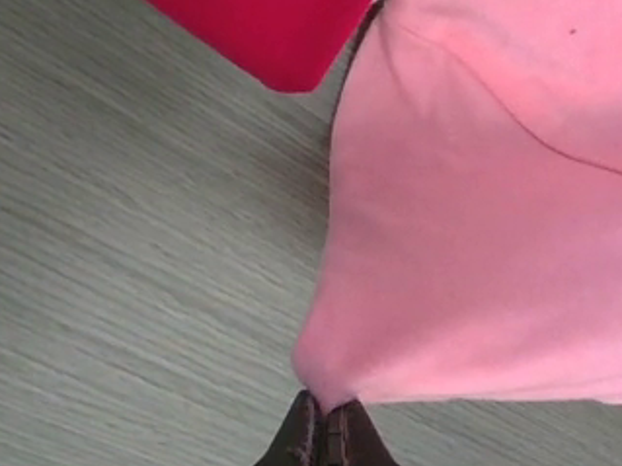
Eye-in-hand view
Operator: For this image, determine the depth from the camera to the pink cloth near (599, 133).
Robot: 26.4 centimeters, roughly.
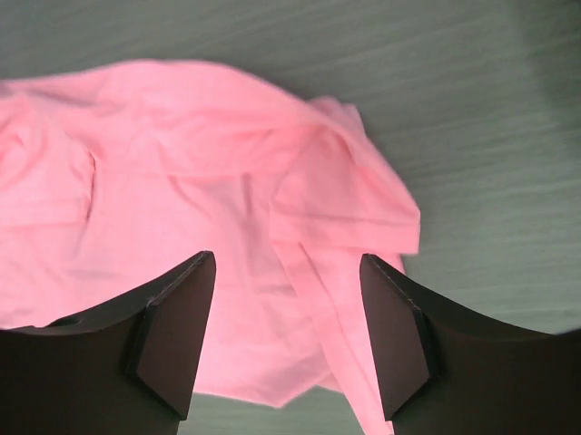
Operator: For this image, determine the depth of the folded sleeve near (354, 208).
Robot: 29.2 centimeters, roughly.
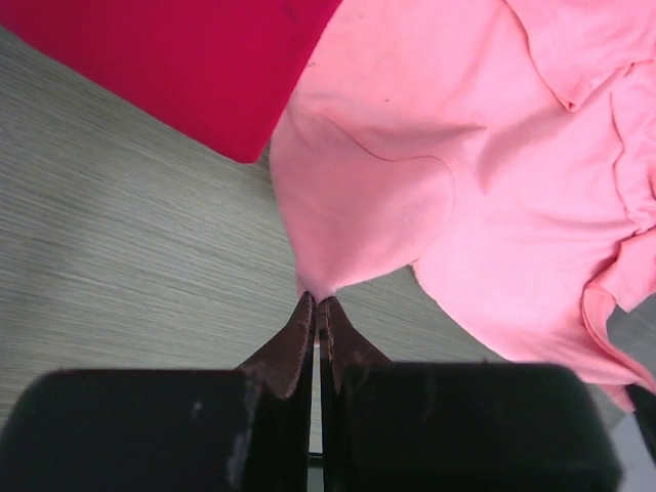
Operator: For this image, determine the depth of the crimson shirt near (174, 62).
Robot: 13.5 centimeters, roughly.
